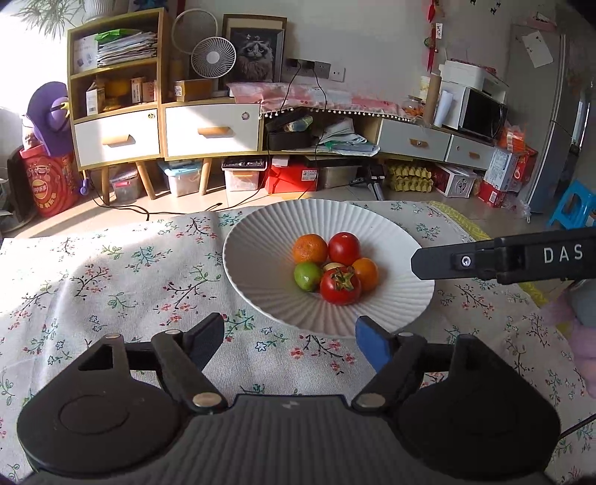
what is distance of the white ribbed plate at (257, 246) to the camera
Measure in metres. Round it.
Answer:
Its depth is about 0.29 m.
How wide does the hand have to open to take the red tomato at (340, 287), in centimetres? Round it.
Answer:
4 cm
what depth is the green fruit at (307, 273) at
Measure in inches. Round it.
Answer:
Maybe 10 in.
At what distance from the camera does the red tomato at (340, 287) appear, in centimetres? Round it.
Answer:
23 cm from the camera.
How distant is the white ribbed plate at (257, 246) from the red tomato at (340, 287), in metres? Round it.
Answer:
Close to 0.10 m.
